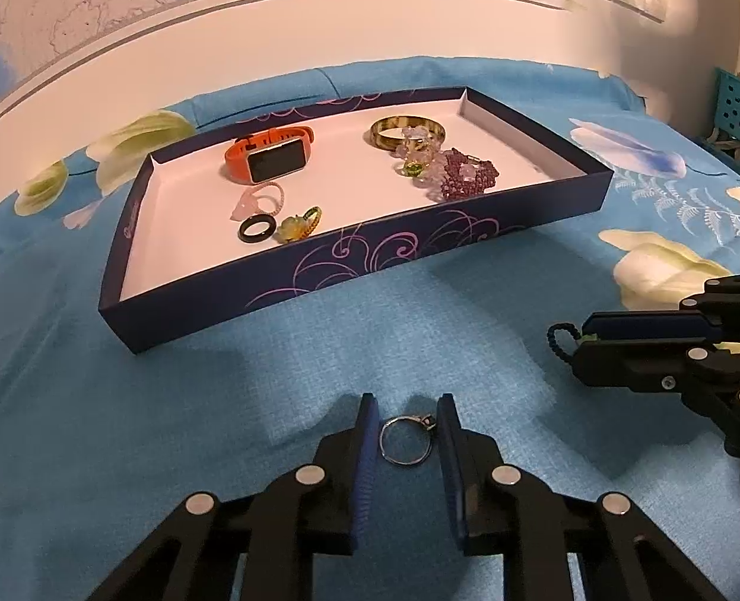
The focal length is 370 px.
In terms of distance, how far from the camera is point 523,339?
146 mm

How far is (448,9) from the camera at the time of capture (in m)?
0.320

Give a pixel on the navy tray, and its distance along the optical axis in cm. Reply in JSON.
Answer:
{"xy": [343, 270], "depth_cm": 16.8}

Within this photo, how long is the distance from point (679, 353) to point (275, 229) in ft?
0.663

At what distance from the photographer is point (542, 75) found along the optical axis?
1.280 ft

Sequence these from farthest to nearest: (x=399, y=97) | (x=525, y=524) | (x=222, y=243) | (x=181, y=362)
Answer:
(x=399, y=97) > (x=222, y=243) > (x=181, y=362) > (x=525, y=524)

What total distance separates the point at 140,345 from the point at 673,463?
24.0 centimetres

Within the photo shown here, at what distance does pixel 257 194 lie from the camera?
0.760 feet

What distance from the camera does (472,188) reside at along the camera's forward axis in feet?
0.716

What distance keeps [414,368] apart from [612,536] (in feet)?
0.323

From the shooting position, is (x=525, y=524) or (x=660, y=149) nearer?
(x=525, y=524)

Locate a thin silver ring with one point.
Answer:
[405, 447]

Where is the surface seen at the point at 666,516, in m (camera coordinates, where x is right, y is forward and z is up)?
(0.109, 0.084, -0.081)

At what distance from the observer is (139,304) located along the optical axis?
0.133 m

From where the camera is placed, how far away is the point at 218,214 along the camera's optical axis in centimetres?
21.9

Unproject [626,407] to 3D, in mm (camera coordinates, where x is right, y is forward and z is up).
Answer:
(105, 118, -44)

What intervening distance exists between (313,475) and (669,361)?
0.115 meters

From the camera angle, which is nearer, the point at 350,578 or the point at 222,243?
the point at 350,578

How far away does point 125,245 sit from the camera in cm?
17.2
